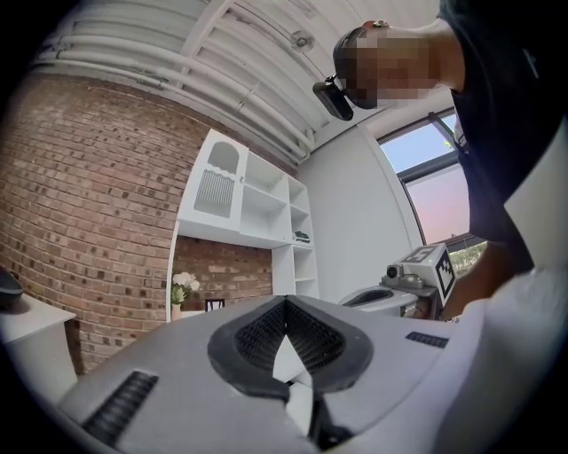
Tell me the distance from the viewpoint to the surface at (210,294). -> 29.9 inches
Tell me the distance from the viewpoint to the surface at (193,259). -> 29.6 inches
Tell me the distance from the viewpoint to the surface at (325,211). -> 61.1 inches
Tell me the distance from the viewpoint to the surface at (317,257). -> 58.0 inches
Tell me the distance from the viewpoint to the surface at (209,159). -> 26.6 inches
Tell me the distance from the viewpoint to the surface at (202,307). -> 27.4 inches
